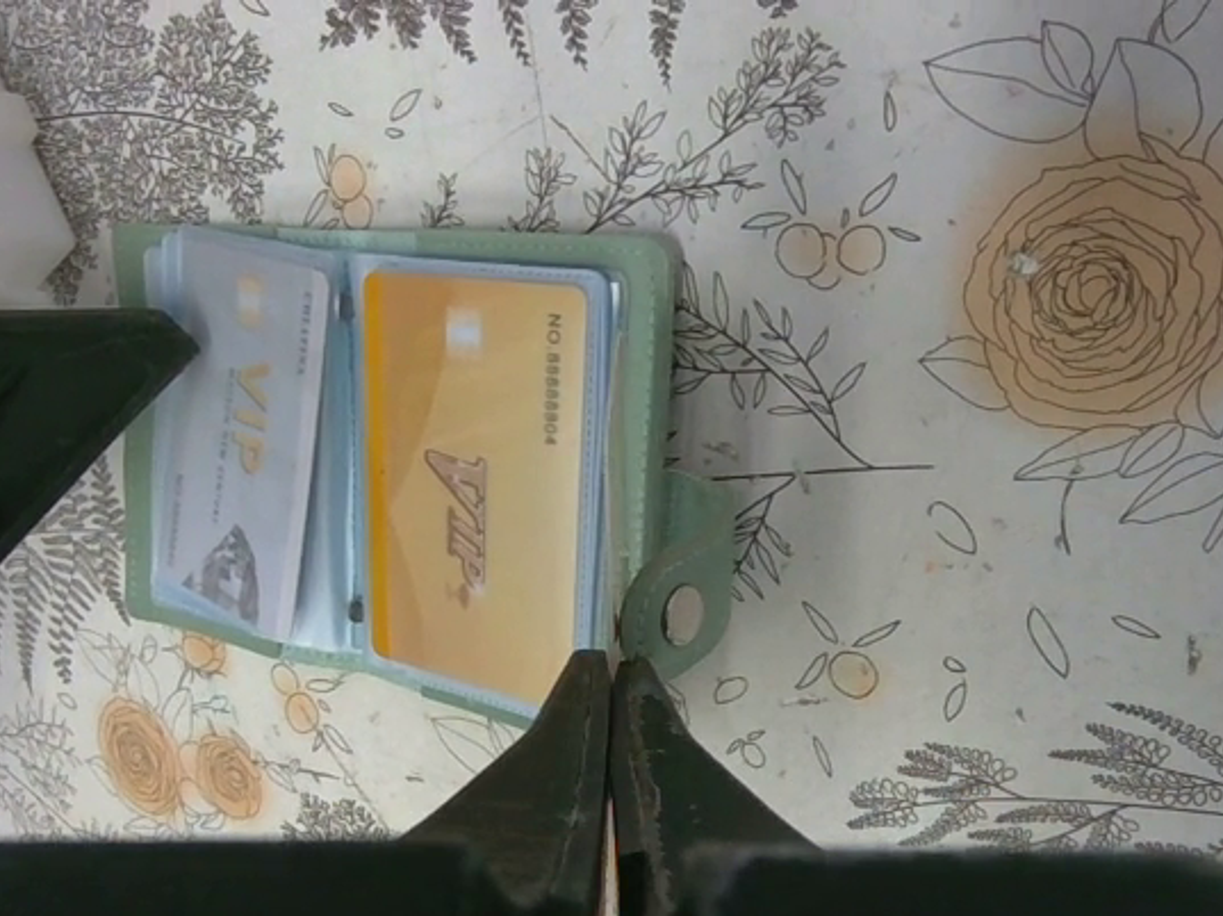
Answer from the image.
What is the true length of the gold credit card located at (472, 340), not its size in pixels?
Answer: 0.085 meters
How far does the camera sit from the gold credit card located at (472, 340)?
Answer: 0.193 meters
